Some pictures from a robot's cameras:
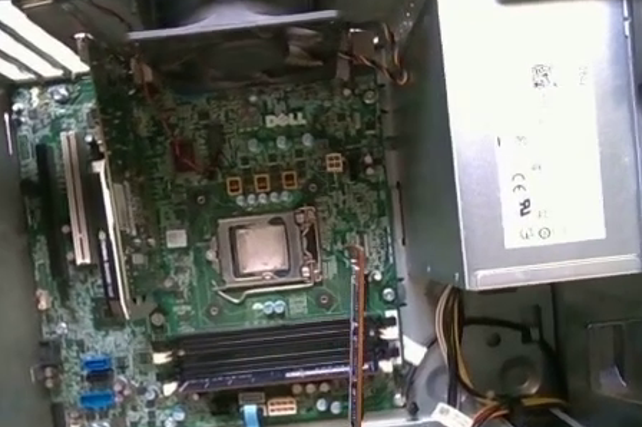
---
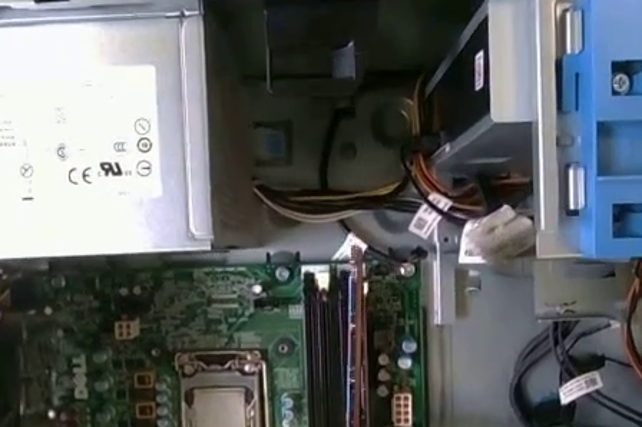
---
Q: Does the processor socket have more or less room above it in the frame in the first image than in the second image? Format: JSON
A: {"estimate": "less"}
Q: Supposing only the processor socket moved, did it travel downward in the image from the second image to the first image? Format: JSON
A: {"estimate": "no"}
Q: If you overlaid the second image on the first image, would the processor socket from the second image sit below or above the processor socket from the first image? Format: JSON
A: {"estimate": "below"}
